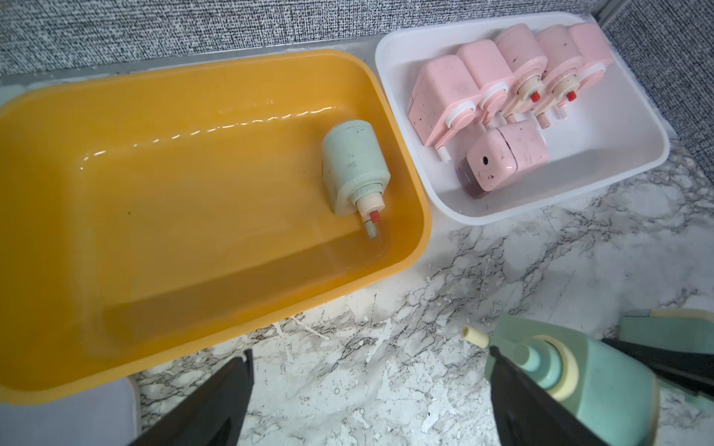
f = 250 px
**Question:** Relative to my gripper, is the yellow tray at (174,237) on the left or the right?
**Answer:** Left

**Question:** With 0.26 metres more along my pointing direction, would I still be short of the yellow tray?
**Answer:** No

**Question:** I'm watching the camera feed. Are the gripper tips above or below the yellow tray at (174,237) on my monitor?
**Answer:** Below

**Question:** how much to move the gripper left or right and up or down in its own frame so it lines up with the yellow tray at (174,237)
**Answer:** Left 0.201 metres / down 0.040 metres

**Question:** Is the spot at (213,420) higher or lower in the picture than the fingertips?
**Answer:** Lower

